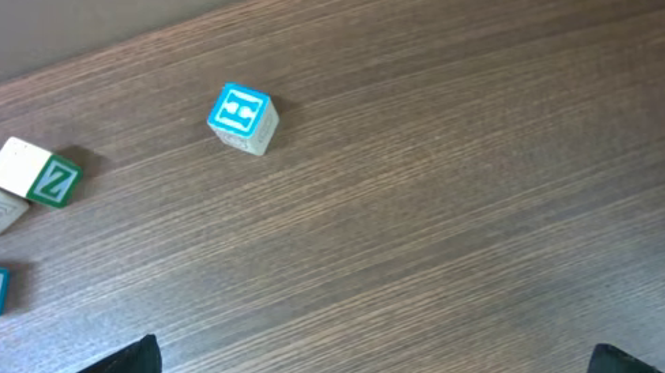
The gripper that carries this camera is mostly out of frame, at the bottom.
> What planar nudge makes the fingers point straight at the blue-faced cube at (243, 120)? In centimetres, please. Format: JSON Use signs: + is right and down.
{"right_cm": -8.1, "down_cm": -0.5}
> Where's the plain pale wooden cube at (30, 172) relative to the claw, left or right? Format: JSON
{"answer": "left"}
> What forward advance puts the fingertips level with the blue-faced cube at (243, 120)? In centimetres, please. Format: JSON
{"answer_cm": 19.5}
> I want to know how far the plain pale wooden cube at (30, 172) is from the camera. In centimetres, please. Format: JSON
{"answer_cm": 26.3}
